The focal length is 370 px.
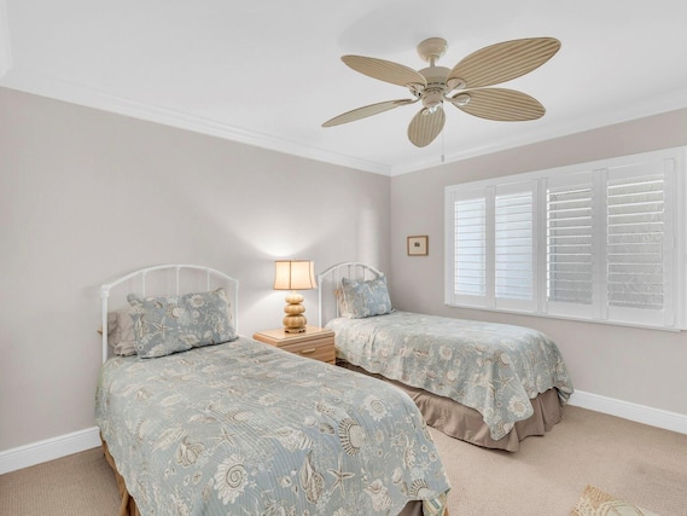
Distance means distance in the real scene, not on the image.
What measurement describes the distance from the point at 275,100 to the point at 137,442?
2398 millimetres

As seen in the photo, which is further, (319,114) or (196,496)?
(319,114)

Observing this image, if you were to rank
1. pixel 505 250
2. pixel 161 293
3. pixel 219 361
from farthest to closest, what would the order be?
pixel 505 250 > pixel 161 293 > pixel 219 361

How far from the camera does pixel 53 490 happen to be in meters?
2.20

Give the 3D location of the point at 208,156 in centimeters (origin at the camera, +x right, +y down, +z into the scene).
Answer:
(-120, -90, 330)

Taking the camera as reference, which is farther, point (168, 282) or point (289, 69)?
point (168, 282)

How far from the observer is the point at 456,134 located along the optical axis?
3.65 m

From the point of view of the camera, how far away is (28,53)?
2203 millimetres

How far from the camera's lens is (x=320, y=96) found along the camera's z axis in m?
2.78

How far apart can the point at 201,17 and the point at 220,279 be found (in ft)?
6.86

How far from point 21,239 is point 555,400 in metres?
4.14

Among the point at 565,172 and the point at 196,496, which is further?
the point at 565,172

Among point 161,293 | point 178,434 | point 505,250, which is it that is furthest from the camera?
point 505,250

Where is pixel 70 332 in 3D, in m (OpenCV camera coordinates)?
(-1.92, 0.53, 2.63)

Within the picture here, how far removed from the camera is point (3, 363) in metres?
2.38

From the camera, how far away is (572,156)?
3.40 metres

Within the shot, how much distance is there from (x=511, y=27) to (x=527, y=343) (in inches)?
85.9

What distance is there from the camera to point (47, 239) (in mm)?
2534

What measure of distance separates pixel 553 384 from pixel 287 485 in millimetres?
2621

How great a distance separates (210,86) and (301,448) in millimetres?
2420

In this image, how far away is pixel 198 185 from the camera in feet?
10.6

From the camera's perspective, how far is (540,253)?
3576mm

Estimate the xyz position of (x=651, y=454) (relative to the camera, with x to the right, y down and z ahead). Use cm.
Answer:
(211, 135, 255)
